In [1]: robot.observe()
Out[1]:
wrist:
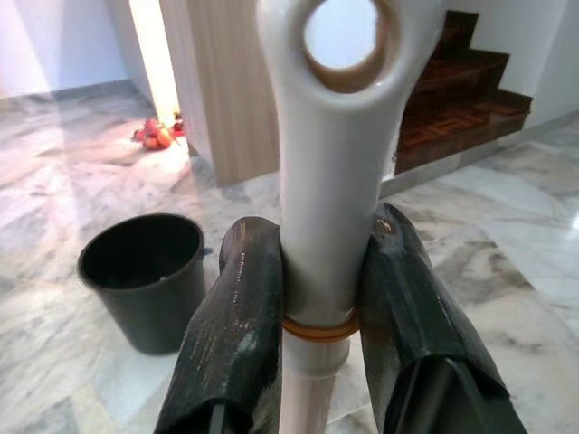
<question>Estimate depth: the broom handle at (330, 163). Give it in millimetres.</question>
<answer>64</answer>
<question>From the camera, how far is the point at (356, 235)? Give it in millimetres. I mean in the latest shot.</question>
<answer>75</answer>
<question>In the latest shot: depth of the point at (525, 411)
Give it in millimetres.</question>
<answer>792</answer>
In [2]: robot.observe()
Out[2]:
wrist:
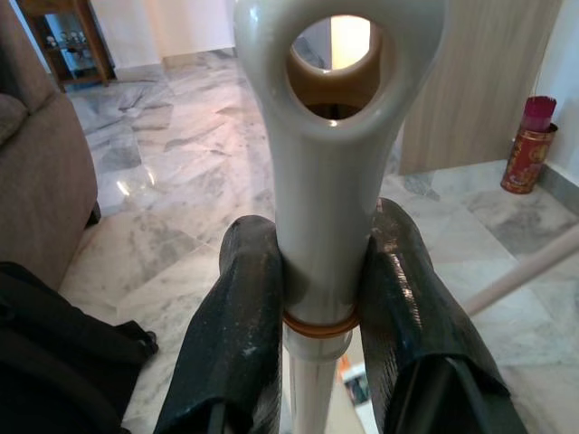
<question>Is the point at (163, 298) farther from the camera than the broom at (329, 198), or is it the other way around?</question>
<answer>point at (163, 298)</answer>
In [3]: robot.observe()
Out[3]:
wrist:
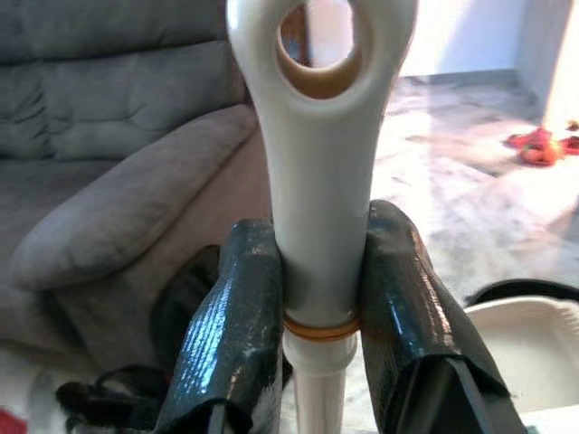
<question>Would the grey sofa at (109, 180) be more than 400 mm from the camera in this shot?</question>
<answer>yep</answer>
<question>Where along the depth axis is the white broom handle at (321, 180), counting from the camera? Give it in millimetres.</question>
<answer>66</answer>
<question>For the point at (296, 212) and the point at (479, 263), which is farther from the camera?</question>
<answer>point at (479, 263)</answer>
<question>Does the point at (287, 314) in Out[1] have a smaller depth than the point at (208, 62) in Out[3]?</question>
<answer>yep</answer>
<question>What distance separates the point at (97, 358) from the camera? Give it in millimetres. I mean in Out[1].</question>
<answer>927</answer>
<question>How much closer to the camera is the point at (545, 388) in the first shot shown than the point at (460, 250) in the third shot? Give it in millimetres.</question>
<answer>373</answer>
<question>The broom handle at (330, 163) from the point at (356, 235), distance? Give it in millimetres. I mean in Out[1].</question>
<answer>18</answer>
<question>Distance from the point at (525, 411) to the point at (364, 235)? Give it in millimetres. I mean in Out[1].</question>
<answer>965</answer>
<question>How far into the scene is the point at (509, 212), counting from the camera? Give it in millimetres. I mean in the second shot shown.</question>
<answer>1157</answer>
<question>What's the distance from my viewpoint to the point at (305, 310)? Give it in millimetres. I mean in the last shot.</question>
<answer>88</answer>
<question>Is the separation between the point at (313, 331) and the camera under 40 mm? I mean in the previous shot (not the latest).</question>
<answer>nope</answer>
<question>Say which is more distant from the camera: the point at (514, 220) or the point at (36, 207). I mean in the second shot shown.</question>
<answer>point at (514, 220)</answer>
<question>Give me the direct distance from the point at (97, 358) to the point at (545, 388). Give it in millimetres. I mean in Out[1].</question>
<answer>1067</answer>
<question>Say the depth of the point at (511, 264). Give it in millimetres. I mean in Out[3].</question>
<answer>1114</answer>
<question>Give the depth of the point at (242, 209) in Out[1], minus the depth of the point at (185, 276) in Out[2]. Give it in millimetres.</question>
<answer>373</answer>
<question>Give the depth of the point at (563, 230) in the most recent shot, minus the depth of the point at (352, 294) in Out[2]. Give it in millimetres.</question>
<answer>1121</answer>
